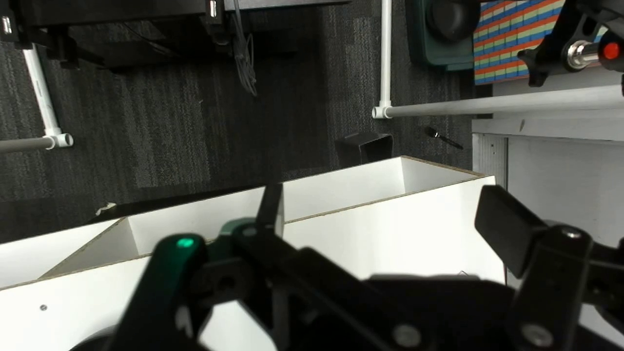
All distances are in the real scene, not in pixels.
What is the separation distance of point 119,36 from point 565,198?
141.0cm

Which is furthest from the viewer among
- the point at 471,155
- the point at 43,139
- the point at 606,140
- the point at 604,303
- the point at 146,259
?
the point at 471,155

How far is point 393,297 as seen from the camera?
83mm

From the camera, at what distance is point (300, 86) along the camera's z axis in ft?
3.936

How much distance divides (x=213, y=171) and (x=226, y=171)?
0.042 metres

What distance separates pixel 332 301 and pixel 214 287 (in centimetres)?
5.0

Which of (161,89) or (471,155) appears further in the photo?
(471,155)

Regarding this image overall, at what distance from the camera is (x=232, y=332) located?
0.476m

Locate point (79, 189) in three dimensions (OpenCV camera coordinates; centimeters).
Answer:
(-75.3, 3.9, 115.4)

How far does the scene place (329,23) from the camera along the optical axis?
1180 millimetres

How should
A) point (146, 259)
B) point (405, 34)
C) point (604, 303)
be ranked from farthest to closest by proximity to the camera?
point (405, 34) → point (146, 259) → point (604, 303)

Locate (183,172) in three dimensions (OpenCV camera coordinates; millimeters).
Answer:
(-433, -16, 1191)

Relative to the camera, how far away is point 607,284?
0.370 feet

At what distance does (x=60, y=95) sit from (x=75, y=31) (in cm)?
19.9

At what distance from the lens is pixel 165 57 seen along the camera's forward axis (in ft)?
3.531

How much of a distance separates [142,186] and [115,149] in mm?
142

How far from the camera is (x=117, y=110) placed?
113.6 cm

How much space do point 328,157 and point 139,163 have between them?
627 mm

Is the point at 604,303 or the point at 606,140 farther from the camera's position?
the point at 606,140

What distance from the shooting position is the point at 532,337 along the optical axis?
68 mm

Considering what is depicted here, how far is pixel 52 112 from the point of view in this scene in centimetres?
109.8

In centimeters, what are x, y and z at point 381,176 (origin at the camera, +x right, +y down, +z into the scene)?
(14.8, -0.2, 77.4)

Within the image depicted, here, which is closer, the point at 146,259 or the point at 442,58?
the point at 146,259
